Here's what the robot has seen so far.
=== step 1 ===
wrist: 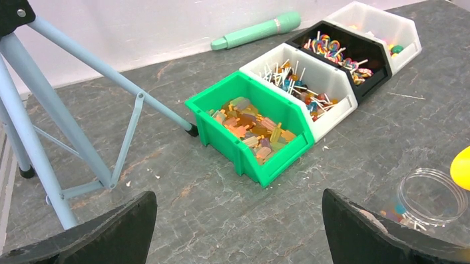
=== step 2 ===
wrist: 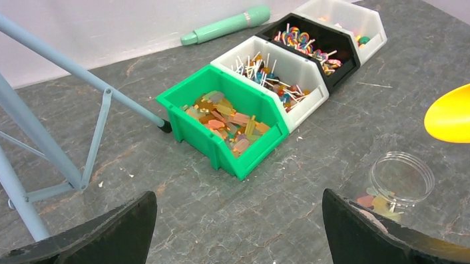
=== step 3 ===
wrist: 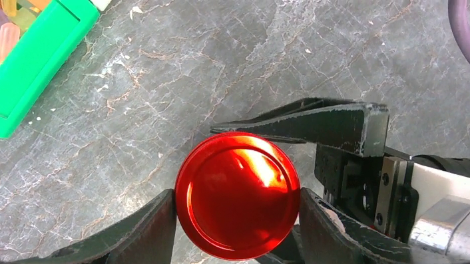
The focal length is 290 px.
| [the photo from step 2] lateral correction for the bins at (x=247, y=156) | right |
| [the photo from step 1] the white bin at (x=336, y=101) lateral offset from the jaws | right: 17.7cm |
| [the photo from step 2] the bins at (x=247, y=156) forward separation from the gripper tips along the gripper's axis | 19.1cm |
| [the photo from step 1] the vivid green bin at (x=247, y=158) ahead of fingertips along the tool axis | 17.6cm |
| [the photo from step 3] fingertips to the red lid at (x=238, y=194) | 1.4cm |
